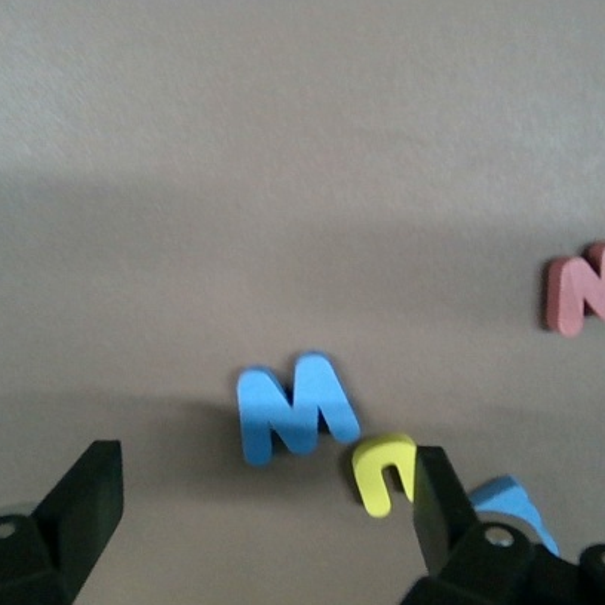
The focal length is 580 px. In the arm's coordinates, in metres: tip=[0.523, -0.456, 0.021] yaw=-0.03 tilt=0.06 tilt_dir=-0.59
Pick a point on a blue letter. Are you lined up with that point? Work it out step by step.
Blue letter: pixel (297, 410)
Spot straight below the gripper: (269, 446)
Gap right in the picture ≈ 0.009 m
Gap up in the picture ≈ 0.012 m
Picture right, in the arm's axes = (cos(yaw), sin(yaw)) = (cos(-0.03), sin(-0.03)) = (1.000, -0.030)
Picture up, in the arm's axes = (-sin(yaw), cos(yaw)) = (0.030, 1.000)
Move = gap right × picture right + gap up × picture up = 0.009 × (1.000, -0.030) + 0.012 × (0.030, 1.000) = (0.009, 0.012) m
Goal = tip + move = (0.523, -0.456) + (0.009, 0.012) = (0.532, -0.444) m
Distance to move = √(0.009² + 0.012²) = 0.015 m
Lined up (within 0.02 m)? 0.015 < 0.02, so yes
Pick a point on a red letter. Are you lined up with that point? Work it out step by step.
Red letter: pixel (599, 288)
Spot straight below the gripper: (269, 446)
Gap right in the picture ≈ 0.108 m
Gap up in the picture ≈ 0.048 m
Picture right, in the arm's axes = (cos(yaw), sin(yaw)) = (cos(-0.03), sin(-0.03)) = (1.000, -0.030)
Picture up, in the arm's axes = (-sin(yaw), cos(yaw)) = (0.030, 1.000)
Move = gap right × picture right + gap up × picture up = 0.108 × (1.000, -0.030) + 0.048 × (0.030, 1.000) = (0.109, 0.045) m
Goal = tip + move = (0.523, -0.456) + (0.109, 0.045) = (0.632, -0.411) m
Distance to move = √(0.109² + 0.045²) = 0.118 m
Lined up (within 0.02 m)? 0.118 ≥ 0.02, so no
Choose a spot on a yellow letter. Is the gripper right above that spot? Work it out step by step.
Yellow letter: pixel (371, 473)
Spot straight below the gripper: (269, 446)
Gap right in the picture ≈ 0.033 m
Gap up in the picture ≈ -0.011 m
Picture right, in the arm's axes = (cos(yaw), sin(yaw)) = (cos(-0.03), sin(-0.03)) = (1.000, -0.030)
Picture up, in the arm's axes = (-sin(yaw), cos(yaw)) = (0.030, 1.000)
Move = gap right × picture right + gap up × picture up = 0.033 × (1.000, -0.030) + (-0.011) × (0.030, 1.000) = (0.033, -0.012) m
Goal = tip + move = (0.523, -0.456) + (0.033, -0.012) = (0.556, -0.468) m
Distance to move = √(0.033² + (-0.012)²) = 0.035 m
Lined up (within 0.02 m)? 0.035 ≥ 0.02, so no
